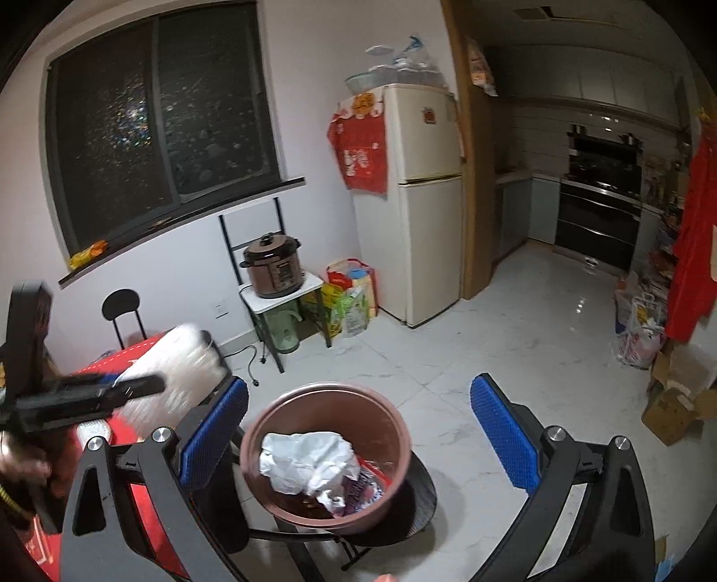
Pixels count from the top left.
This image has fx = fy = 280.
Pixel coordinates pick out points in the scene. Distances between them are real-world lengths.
### Give an estimate of the distance between point (573, 179) and point (478, 128).
151 cm

### Depth check: which is nearer the camera, point (573, 179) or point (522, 168)?
point (573, 179)

### please estimate depth for point (437, 166)
127 cm

### Check if point (388, 158) is closer to camera than point (339, 217). Answer yes or no.
yes

### Farther one, point (308, 420) or point (478, 128)?
point (478, 128)

